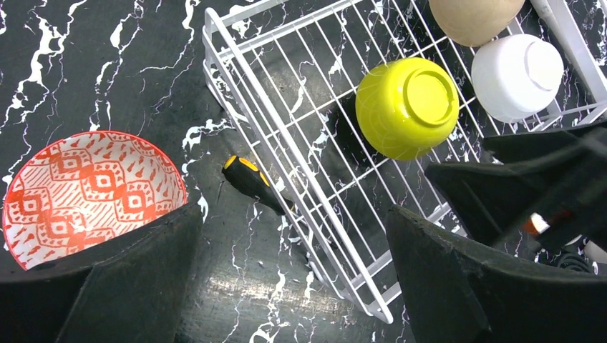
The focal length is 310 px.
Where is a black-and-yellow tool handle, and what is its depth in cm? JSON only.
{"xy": [243, 174], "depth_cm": 31.1}
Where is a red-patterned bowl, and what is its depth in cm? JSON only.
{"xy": [97, 185], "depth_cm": 26.0}
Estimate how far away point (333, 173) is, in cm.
36.7
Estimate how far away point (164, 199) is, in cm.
26.8
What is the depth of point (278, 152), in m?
0.349
